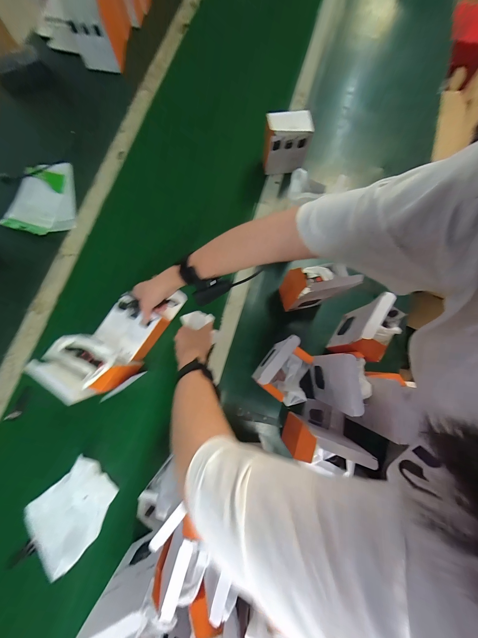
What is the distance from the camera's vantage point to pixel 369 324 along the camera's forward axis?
0.376m

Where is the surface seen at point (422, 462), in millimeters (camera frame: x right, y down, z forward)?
(168, 131, 207)

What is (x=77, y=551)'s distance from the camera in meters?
0.437

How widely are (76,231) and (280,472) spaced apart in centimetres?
69.8

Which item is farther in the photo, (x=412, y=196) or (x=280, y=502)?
(x=412, y=196)

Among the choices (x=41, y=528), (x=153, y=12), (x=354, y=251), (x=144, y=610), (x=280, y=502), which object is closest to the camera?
(x=280, y=502)

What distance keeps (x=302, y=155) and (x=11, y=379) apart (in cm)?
87.8

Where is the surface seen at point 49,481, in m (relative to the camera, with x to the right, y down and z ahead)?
(-0.440, 0.377, 0.525)

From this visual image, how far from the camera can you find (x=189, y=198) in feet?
2.588

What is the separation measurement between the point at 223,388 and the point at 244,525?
389mm

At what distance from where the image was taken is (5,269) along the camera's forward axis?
0.598 meters

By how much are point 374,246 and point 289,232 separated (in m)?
0.099

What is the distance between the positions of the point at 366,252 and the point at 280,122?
0.479 meters

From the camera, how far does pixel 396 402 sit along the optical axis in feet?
1.179

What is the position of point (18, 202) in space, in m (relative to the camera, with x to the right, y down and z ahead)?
(-0.561, -0.296, 0.575)

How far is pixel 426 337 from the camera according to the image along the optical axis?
10.53 inches

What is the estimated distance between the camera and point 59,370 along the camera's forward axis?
0.386m

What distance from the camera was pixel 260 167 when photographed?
1.983ft

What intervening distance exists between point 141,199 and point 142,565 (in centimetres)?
96.7

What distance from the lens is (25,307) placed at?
61.6 centimetres

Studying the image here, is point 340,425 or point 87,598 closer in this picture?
point 340,425

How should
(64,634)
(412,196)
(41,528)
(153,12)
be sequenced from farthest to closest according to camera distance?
1. (153,12)
2. (64,634)
3. (41,528)
4. (412,196)

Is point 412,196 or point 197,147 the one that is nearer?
point 412,196
